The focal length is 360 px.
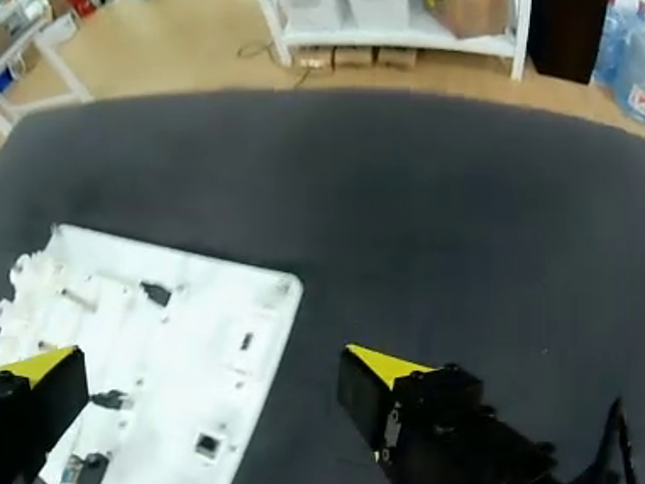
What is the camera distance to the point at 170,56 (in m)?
1.757

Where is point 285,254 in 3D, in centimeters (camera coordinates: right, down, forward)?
(-2.9, 1.0, 28.1)

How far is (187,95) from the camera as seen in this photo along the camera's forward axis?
408 mm

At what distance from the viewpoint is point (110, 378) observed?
0.242 m

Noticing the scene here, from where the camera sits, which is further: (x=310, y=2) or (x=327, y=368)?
(x=310, y=2)

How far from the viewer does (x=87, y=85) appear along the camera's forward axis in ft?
6.015

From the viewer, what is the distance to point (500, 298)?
0.237 meters

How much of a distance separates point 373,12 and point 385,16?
0.050 metres

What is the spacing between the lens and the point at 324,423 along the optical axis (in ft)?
0.711

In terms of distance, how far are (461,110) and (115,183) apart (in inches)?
14.94

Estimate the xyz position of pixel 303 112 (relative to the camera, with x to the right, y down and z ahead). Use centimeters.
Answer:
(-1.5, -13.2, 35.2)

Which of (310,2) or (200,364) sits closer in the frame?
(200,364)

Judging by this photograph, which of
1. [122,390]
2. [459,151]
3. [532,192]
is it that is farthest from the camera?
[459,151]

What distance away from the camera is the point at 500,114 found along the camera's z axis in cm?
31.0

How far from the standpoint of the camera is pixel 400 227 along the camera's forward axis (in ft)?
0.905

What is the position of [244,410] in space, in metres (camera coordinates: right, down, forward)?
(-0.047, 0.115, 0.221)

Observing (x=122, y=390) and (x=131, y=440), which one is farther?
(x=122, y=390)

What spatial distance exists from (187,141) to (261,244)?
6.56 inches

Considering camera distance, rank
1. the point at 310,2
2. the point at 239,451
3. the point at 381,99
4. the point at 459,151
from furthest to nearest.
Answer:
the point at 310,2, the point at 381,99, the point at 459,151, the point at 239,451

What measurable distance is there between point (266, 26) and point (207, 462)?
202.8cm

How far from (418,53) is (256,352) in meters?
1.567

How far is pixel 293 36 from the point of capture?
139.5 cm

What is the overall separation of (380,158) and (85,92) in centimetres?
195.4
